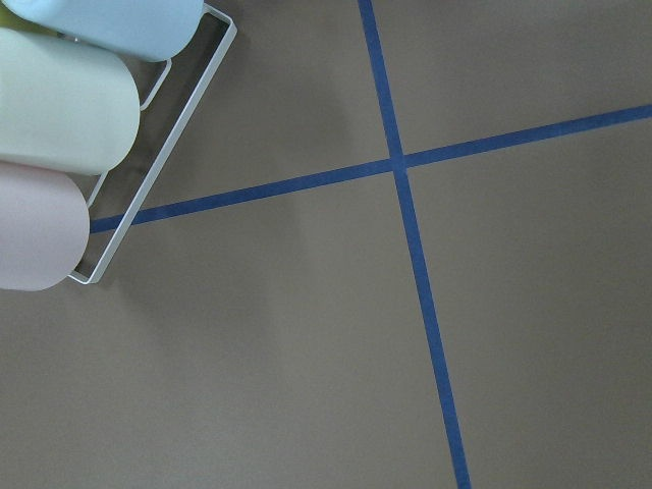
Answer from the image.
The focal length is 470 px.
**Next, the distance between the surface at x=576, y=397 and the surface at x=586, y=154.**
180 mm

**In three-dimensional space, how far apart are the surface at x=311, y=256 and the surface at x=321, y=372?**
88 mm

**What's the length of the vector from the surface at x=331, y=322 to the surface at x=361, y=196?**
98 mm

